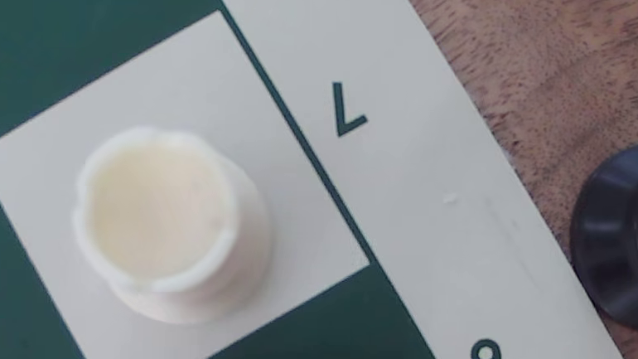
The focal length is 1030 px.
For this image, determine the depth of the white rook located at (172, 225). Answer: 3.7 inches
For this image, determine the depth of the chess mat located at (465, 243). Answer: 5.0 inches
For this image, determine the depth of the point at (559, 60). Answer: 5.2 inches
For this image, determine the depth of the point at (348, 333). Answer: 4.9 inches
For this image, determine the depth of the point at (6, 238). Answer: 4.9 inches
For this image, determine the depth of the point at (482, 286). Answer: 5.0 inches
